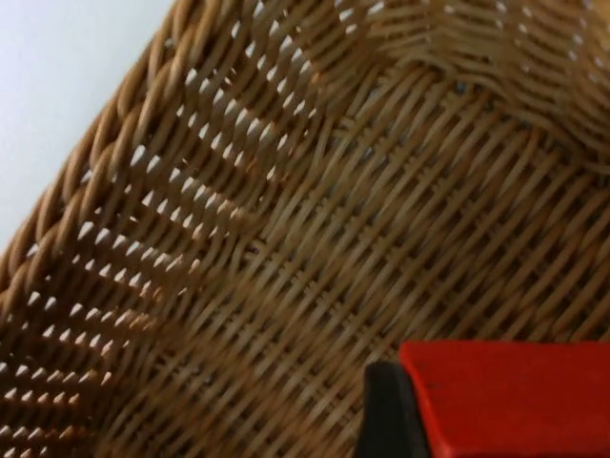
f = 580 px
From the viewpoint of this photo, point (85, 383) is 0.19 meters away.
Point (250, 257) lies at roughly 0.19 meters from the camera.
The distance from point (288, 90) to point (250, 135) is 0.02 meters.
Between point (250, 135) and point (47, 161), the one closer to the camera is point (250, 135).
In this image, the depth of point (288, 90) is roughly 0.17 meters.
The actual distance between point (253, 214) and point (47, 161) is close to 0.10 meters.
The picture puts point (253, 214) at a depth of 0.19 meters.
